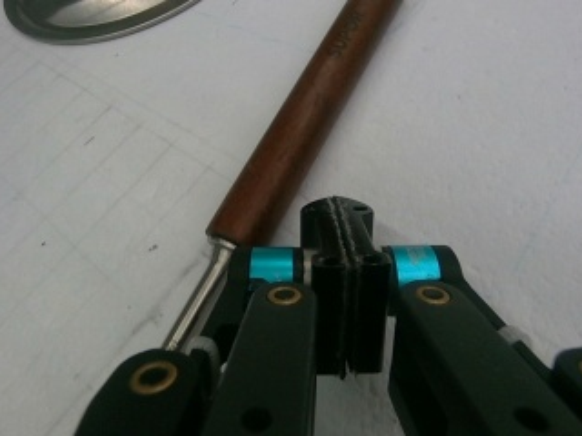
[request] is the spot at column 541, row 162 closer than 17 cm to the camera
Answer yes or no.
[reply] Yes
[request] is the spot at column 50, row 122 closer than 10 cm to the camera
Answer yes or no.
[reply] No
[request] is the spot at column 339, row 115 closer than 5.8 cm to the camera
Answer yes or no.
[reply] No
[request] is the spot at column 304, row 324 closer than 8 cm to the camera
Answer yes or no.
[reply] Yes
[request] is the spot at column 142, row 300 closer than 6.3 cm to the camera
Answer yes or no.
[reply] No
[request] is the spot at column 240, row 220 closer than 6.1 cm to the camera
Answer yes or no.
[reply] No
